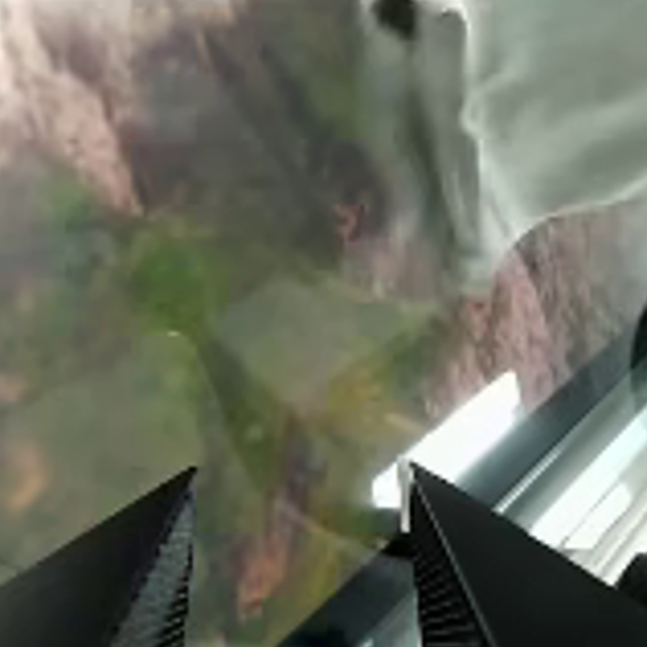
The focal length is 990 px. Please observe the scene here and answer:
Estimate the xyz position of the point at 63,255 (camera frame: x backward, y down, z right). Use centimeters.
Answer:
(-40.2, -2.8, -10.7)

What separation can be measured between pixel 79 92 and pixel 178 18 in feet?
0.215

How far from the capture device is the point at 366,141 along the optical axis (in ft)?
1.798

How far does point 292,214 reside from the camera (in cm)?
50.6

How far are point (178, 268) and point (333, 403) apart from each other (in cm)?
14.3

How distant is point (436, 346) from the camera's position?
62.7 cm

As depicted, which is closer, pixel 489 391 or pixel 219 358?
pixel 219 358

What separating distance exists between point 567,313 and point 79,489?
0.459m

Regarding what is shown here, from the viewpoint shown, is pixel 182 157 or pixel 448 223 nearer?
pixel 182 157

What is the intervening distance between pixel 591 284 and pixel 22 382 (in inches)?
20.63

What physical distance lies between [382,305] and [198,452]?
6.26 inches

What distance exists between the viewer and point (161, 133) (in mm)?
435

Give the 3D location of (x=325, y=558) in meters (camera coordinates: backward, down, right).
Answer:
(-0.561, 0.135, 0.001)

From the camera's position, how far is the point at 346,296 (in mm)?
549

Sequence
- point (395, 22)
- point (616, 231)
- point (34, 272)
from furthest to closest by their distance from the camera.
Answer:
point (616, 231) → point (395, 22) → point (34, 272)

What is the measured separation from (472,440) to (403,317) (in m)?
0.128

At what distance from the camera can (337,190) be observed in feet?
1.749

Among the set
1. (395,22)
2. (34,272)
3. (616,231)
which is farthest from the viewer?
(616,231)

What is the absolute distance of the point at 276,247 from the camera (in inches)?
19.68

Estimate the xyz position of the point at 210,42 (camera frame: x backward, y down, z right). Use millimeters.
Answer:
(-454, -129, -52)

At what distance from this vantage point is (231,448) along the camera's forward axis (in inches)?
19.31

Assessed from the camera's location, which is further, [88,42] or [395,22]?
[395,22]

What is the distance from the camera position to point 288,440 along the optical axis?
52.5 cm
